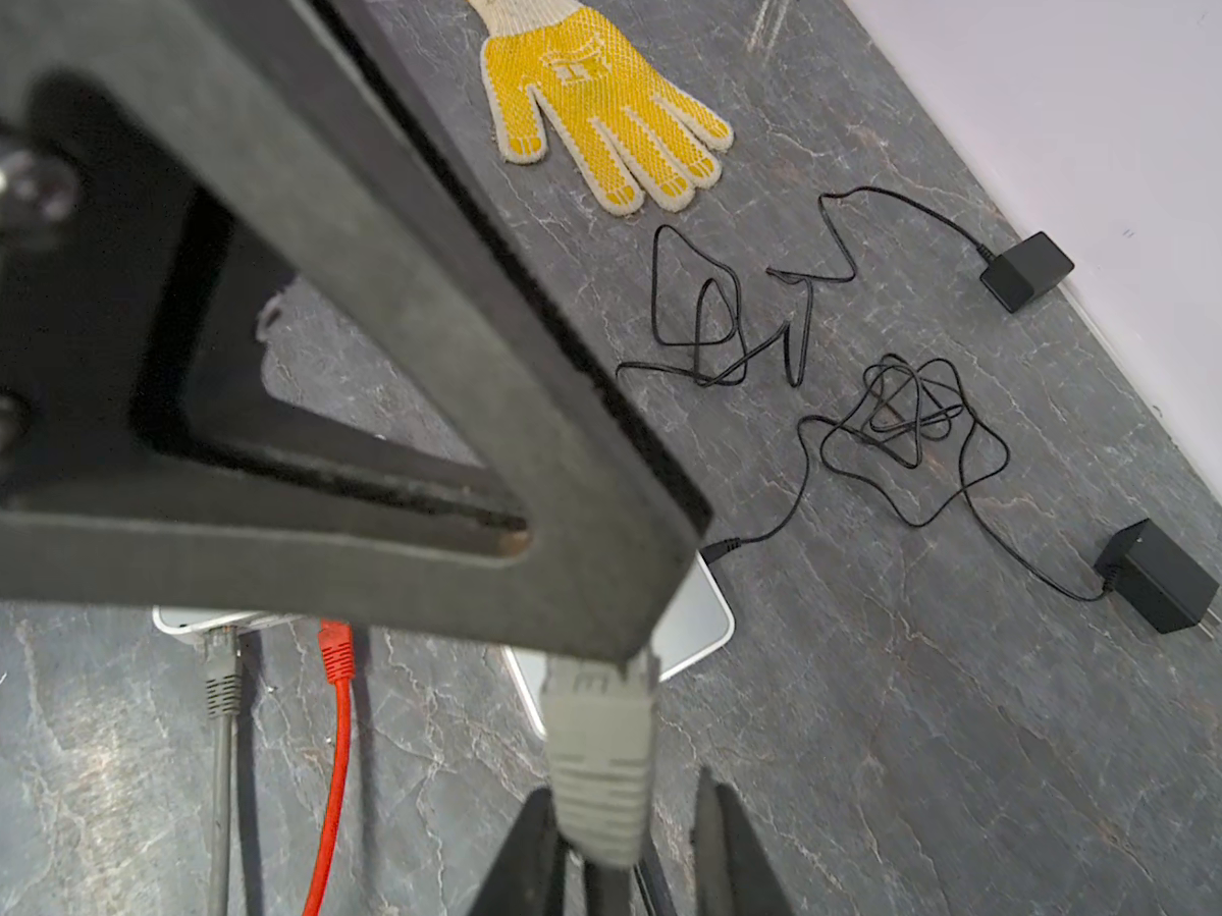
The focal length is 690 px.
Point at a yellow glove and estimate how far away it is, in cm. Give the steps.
Position in the image: (561, 59)
Edge pixels: (487, 28), (687, 203)
Span in pixels = sqrt((687 - 487)^2 + (203 - 28)^2) = 266 px
Physical span ≈ 19.8 cm
Depth = focal length * physical span / span in pixels = 690 * 19.8 / 266 = 51.4 cm
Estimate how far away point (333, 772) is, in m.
0.282
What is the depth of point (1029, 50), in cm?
50.9
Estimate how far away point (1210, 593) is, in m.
0.384
